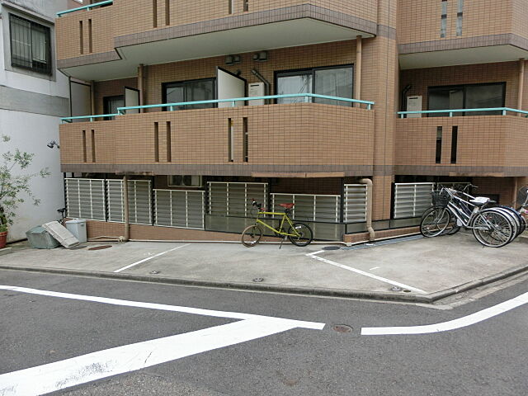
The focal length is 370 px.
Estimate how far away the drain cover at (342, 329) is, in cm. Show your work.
Edges: (333, 328), (352, 328)
Physical span ≈ 19.1 cm
Span in pixels = 352 - 333 = 19 px
Distance = focal length × physical span / span in pixels = 370 × 19.1 / 19 = 371.9 cm
